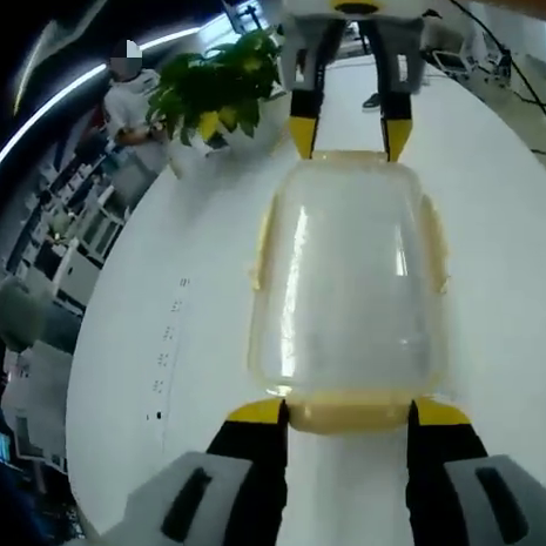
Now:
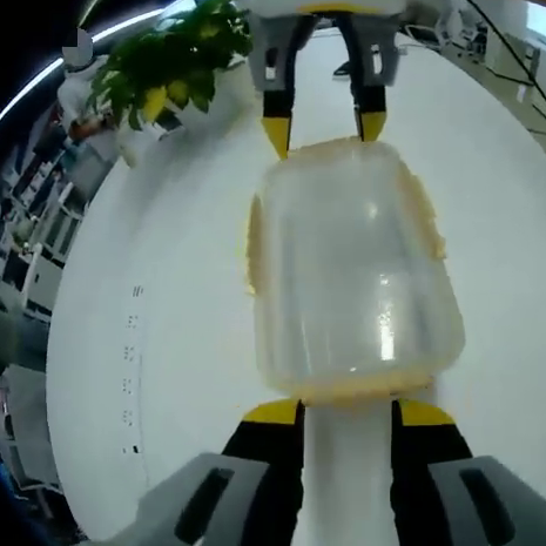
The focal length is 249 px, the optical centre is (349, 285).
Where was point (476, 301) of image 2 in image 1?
[468, 295]
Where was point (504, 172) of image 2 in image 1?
[504, 191]
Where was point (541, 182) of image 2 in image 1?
[539, 199]
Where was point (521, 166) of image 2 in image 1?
[522, 185]
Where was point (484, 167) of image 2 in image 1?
[486, 188]
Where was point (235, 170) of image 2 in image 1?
[277, 188]
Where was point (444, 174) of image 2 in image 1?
[450, 194]
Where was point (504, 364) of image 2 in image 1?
[492, 349]
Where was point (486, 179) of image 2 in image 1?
[487, 197]
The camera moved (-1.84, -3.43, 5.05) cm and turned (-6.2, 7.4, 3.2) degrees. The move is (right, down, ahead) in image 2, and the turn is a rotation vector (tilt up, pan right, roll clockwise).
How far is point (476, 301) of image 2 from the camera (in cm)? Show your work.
Match in image 1: (468, 295)
Lens distortion: too large to triangulate
Estimated depth: about 18.8 cm
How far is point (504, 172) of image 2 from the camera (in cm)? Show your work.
Match in image 1: (504, 191)
Lens distortion: too large to triangulate
Estimated depth: about 23.8 cm
